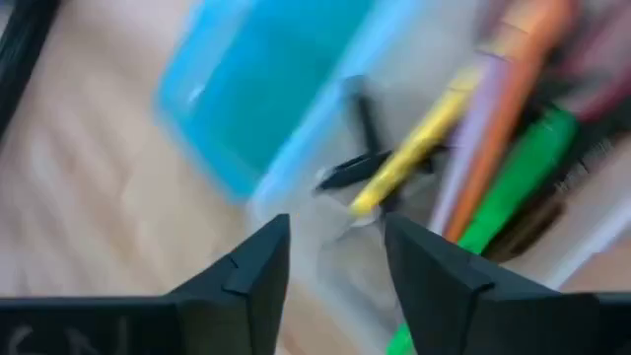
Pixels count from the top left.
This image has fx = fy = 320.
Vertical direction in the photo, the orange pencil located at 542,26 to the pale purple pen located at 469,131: down.
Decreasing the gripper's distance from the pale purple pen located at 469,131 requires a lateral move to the right.
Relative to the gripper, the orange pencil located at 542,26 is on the right.
